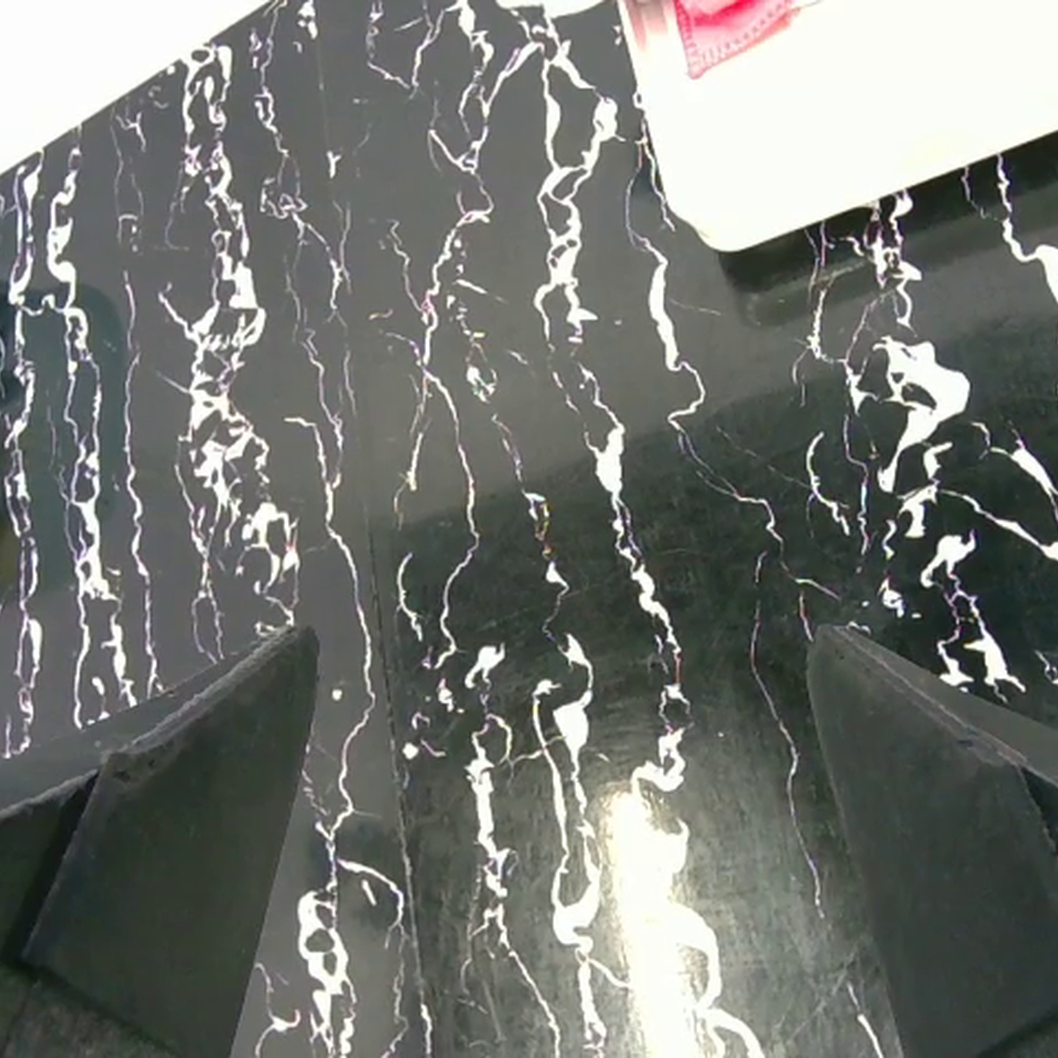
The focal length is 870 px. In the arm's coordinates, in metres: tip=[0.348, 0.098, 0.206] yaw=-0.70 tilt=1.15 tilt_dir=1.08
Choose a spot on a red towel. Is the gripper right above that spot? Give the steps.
Red towel: pixel (730, 31)
Going straight down, the gripper lands at: (793, 697)
Gap right in the picture ~ 0.004 m
Gap up in the picture ~ 0.248 m
Picture right, in the arm's axes = (cos(yaw), sin(yaw)) = (cos(-0.70), sin(-0.70)) = (0.765, -0.644)
Picture up, in the arm's axes = (-sin(yaw), cos(yaw)) = (0.644, 0.765)
Move = gap right * picture right + gap up * picture up = 0.004 * (0.765, -0.644) + 0.248 * (0.644, 0.765) = (0.163, 0.187) m
New position = tip + move = (0.348, 0.098) + (0.163, 0.187) = (0.511, 0.285) m
Distance to move = sqrt(0.163**2 + 0.187**2) = 0.248 m
Lined up (within 0.02 m)? 0.248 >= 0.02, so no
